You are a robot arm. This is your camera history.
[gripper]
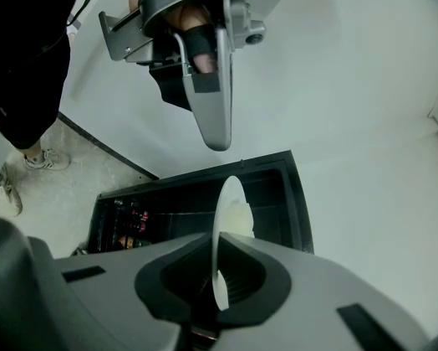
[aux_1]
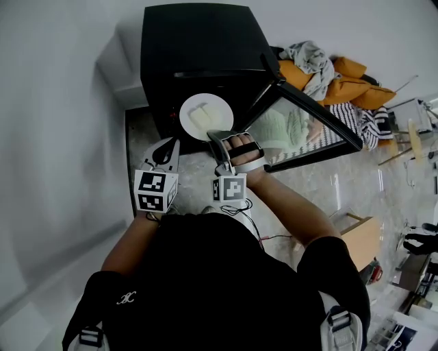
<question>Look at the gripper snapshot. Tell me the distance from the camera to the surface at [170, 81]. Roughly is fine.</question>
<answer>I'd estimate 11 cm.</answer>
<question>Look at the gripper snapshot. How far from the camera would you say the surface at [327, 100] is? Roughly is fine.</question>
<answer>I'd estimate 41 cm.</answer>
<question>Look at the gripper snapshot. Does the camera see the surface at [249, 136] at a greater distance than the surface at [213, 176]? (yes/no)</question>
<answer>yes</answer>
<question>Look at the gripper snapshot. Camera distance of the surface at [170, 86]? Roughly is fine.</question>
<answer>Around 12 cm.</answer>
